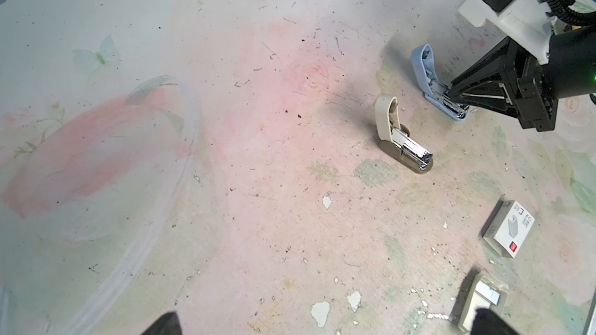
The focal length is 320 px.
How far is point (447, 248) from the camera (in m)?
0.349
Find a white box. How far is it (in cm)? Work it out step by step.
Location: (511, 226)
Endpoints: (497, 252), (522, 205)
Size in pixels = √((522 - 497)² + (252 - 205)²) = 53 px
Actual size ≈ 5.9 cm
Distance = focal length × actual size / size in pixels = 320 × 5.9 / 53 = 35.6 cm
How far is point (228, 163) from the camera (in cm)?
33.4
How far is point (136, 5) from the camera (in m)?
0.373
